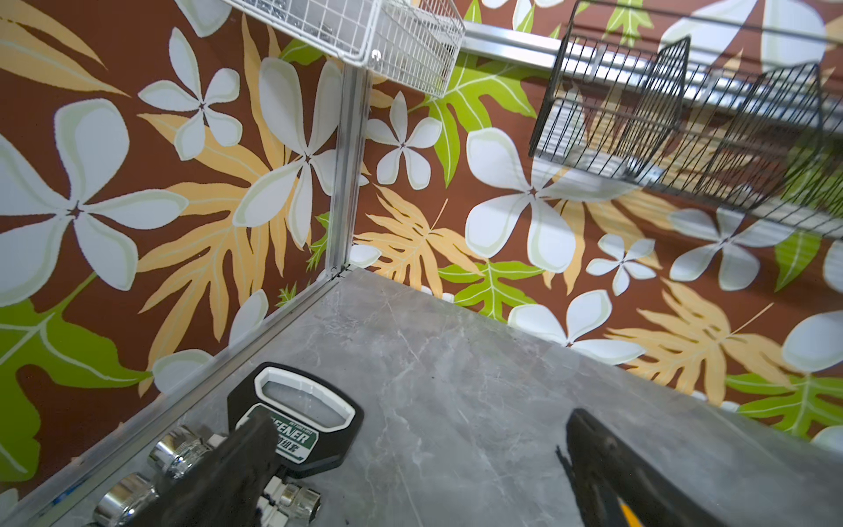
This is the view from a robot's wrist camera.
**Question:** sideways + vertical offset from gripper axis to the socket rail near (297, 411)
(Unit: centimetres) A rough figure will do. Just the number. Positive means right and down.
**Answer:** [-12, 17]

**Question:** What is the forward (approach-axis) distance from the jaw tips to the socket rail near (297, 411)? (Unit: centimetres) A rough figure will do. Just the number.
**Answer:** 14

